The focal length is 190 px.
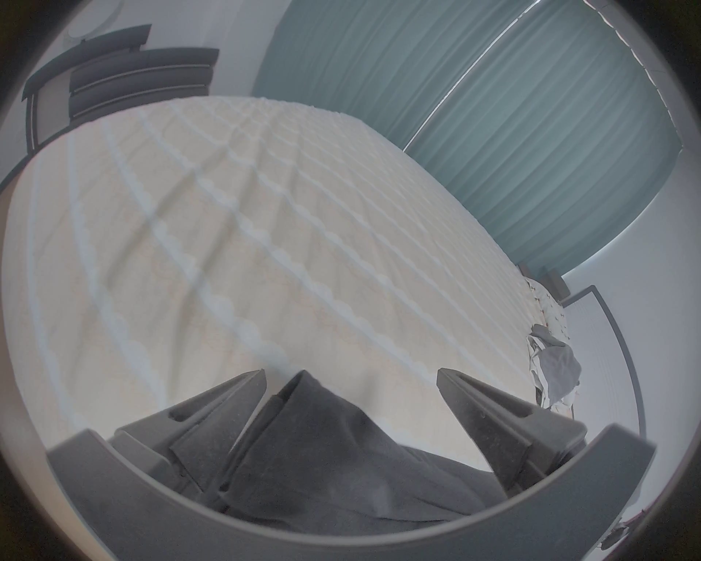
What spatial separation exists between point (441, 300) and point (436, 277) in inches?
1.91

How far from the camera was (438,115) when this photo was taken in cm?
95.7

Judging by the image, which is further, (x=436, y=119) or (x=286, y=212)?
(x=436, y=119)

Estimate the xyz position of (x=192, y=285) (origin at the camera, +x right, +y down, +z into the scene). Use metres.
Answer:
(-0.124, 0.004, 0.124)

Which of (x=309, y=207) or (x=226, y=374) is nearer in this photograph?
(x=226, y=374)

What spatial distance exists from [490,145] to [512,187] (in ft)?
1.098

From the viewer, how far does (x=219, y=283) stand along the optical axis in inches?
5.41

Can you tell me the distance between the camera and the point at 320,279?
19.3 cm

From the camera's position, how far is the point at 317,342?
158 millimetres

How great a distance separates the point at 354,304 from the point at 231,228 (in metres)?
0.149

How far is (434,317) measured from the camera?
258mm

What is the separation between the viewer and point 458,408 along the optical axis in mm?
66

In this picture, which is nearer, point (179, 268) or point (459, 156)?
point (179, 268)

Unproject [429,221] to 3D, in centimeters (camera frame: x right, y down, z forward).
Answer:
(21.1, -15.6, 46.5)

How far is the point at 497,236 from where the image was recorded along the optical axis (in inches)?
49.88

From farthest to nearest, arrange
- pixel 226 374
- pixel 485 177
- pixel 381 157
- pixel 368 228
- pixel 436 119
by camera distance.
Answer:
1. pixel 485 177
2. pixel 436 119
3. pixel 381 157
4. pixel 368 228
5. pixel 226 374

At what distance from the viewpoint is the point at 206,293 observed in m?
0.128

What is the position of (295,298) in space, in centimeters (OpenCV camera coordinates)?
(-4.9, 1.6, 16.8)

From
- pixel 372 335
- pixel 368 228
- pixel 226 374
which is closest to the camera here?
pixel 226 374

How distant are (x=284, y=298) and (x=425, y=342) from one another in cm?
17.6

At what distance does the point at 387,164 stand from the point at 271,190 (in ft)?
1.682

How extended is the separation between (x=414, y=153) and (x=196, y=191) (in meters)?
1.472

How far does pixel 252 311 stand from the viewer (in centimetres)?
14.2
